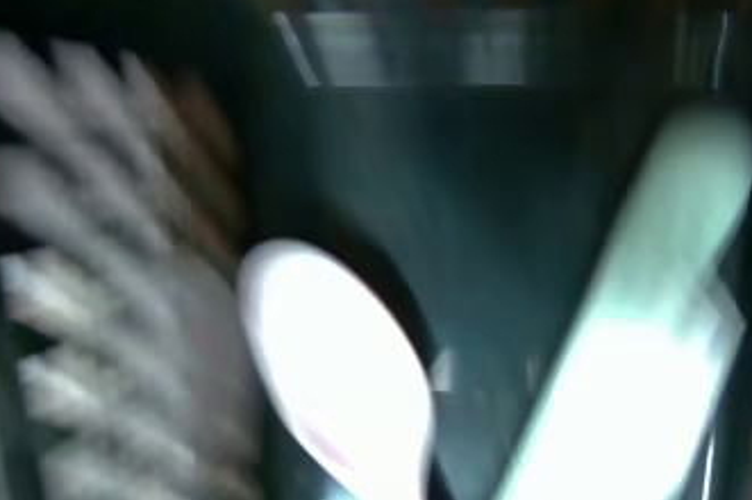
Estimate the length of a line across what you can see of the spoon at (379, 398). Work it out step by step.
True size ≈ 3.1 cm
Opposite edges: (305, 448), (423, 370)
Size in the image = √((423 − 305)² + (448 − 370)²) = 141 px
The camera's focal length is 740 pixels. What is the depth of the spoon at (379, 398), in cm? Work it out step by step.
Distance = focal length × true size / size in the image = 740 × 3.1 / 141 = 16.3 cm
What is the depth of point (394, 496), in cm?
16.6
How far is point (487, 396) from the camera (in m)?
0.16
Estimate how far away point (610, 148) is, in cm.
15.0
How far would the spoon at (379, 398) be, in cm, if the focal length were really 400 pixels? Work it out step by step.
Distance = focal length × true size / size in the image = 400 × 3.1 / 141 = 8.8 cm
